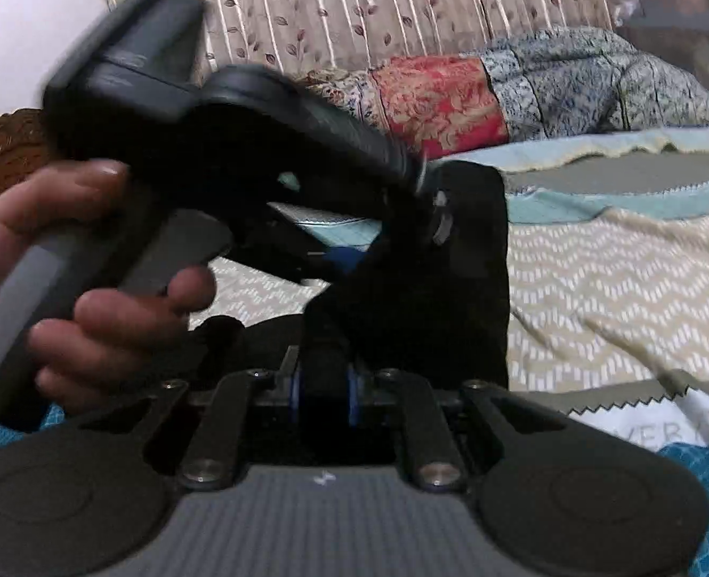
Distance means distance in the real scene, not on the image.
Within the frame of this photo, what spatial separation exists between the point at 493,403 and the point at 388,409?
0.024 meters

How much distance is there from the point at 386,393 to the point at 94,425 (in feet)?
0.218

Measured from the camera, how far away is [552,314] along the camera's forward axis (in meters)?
0.282

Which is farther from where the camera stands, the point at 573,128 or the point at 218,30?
the point at 218,30

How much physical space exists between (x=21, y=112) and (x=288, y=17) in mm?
986

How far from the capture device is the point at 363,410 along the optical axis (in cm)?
9.1

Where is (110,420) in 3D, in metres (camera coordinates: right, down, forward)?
(-0.049, 0.028, 0.067)

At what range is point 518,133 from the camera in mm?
635

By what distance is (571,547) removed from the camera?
0.039 m

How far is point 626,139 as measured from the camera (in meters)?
0.523

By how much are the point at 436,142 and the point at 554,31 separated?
19.98 inches

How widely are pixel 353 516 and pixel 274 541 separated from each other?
1.2 centimetres

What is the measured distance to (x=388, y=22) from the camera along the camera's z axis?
1095 millimetres

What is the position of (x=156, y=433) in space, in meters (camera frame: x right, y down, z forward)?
(-0.036, 0.028, 0.064)

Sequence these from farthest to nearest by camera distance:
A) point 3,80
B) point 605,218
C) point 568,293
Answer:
1. point 3,80
2. point 605,218
3. point 568,293

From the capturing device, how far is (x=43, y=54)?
95.8cm

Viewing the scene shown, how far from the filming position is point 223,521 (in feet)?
0.149

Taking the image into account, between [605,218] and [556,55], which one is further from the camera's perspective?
[556,55]

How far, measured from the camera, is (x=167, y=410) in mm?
72

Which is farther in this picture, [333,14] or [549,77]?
[333,14]

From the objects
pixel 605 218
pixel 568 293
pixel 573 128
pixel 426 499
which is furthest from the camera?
pixel 573 128

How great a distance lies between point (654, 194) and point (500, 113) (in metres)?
0.338

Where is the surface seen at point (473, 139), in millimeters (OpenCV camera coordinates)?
(216, -260, 653)
